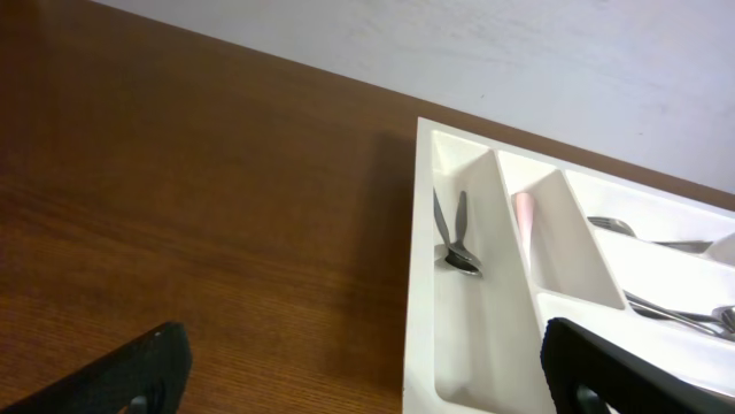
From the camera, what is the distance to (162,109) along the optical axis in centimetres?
40.0

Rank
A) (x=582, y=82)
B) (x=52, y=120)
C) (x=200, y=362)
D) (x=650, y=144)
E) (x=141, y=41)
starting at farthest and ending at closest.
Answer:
(x=650, y=144) → (x=582, y=82) → (x=141, y=41) → (x=52, y=120) → (x=200, y=362)

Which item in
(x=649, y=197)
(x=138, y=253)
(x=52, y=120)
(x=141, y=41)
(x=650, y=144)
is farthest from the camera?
(x=650, y=144)

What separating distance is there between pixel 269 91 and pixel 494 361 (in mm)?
411

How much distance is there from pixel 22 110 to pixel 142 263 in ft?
0.740

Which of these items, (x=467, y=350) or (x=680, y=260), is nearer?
(x=467, y=350)

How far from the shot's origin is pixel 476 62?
560 mm

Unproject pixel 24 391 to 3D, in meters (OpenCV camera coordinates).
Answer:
(-0.176, 0.093, 0.189)

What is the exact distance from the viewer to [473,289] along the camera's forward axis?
322 mm

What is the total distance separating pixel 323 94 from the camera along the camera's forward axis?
0.522 metres

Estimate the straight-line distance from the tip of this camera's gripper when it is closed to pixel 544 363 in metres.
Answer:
0.047

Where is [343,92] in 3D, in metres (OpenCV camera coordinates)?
(-0.037, -0.168, 0.544)

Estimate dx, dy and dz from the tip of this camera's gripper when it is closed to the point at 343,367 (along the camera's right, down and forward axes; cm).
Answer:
(-1.6, 6.9, 14.4)

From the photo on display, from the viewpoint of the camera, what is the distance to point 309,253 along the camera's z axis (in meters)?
0.302

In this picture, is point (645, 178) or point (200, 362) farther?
point (645, 178)

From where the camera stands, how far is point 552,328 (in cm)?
9.2

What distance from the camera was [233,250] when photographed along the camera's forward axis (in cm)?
28.6

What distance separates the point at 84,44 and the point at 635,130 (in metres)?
0.800

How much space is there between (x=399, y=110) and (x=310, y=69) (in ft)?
0.510

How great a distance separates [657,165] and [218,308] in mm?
710

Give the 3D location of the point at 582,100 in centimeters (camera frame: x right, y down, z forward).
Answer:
(33.0, -16.6, 57.3)

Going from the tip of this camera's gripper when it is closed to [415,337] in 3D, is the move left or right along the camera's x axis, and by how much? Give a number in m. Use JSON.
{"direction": "right", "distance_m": 0.028}

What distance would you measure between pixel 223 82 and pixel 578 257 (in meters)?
0.454

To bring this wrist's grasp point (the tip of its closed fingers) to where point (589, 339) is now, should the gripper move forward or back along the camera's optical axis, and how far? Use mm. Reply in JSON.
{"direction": "back", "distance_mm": 17}

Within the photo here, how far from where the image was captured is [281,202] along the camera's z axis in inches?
13.30

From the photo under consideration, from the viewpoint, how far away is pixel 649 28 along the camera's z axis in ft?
1.653

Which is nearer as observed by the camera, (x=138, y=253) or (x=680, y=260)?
(x=138, y=253)
